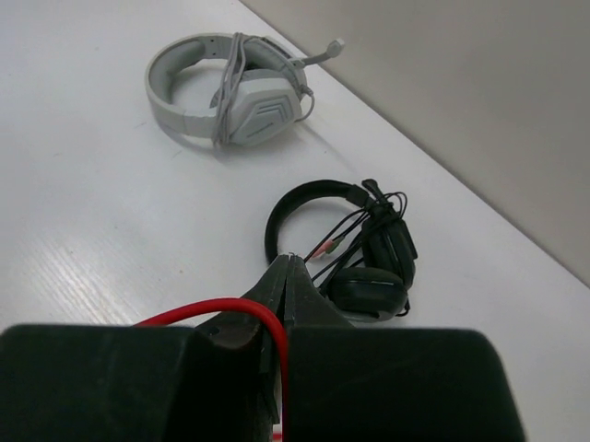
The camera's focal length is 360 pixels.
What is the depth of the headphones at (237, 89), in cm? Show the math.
Physical size ≈ 21.5 cm
Opposite edges: (145, 83), (313, 94)
Size in the image = √((313 - 145)² + (94 - 83)²) = 168 px
Distance = focal length × physical size / size in the image = 360 × 21.5 / 168 = 46.1 cm
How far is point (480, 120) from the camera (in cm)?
50.5
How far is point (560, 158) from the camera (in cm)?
46.4
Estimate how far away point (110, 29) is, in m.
0.540
